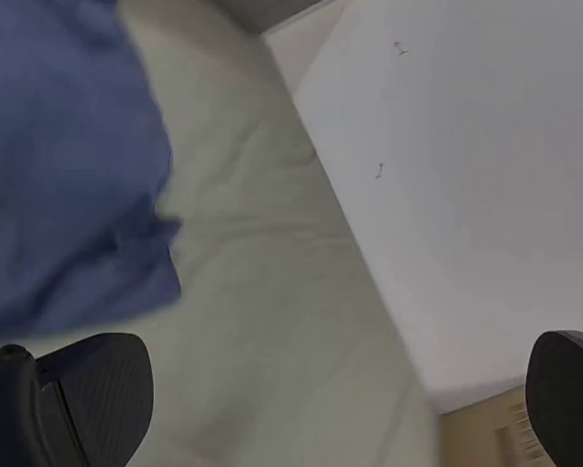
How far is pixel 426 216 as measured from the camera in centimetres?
107.4

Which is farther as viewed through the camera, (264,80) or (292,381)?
(264,80)

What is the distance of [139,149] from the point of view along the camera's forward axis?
37.2 cm

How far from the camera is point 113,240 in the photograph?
0.32 m

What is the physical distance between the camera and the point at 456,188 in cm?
102.4

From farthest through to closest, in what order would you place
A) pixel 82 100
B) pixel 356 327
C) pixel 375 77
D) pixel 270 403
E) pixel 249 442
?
pixel 375 77
pixel 356 327
pixel 270 403
pixel 249 442
pixel 82 100

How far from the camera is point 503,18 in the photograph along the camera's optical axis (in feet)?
2.79

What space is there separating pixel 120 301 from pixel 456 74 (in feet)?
3.50

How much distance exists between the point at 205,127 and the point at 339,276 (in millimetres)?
470

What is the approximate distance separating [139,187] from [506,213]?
1.03 meters

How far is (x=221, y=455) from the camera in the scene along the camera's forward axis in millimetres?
327

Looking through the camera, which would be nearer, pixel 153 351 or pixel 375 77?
pixel 153 351

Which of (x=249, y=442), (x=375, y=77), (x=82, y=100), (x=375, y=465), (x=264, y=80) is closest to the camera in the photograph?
(x=82, y=100)

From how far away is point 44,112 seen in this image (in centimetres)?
27.9

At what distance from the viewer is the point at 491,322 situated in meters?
1.07

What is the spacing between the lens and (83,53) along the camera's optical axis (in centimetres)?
33.3

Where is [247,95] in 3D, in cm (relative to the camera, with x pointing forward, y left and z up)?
(77.3, 10.4, 30.7)

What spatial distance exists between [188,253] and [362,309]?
1.930ft

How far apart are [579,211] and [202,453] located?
46.23 inches

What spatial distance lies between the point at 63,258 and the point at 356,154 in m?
0.97

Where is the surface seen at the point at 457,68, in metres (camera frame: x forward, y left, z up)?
(0.944, -0.506, 0.497)

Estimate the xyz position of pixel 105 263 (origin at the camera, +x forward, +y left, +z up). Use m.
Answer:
(0.308, 0.169, -0.032)
